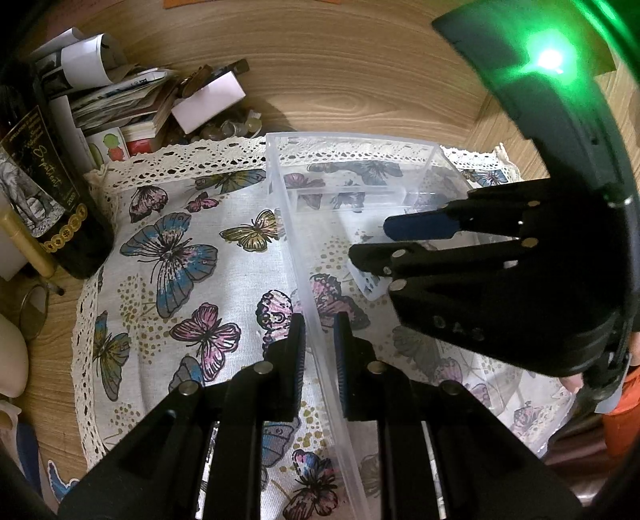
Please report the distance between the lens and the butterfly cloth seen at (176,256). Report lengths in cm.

17.2 cm, roughly.

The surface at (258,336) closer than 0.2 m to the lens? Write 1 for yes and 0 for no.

1

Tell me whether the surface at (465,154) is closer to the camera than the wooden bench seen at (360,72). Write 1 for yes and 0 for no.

0

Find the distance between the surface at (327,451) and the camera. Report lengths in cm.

11.7 cm.

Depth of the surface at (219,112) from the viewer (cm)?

Around 19.8 cm.

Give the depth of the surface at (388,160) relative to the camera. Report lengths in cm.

Estimated at 21.2 cm.

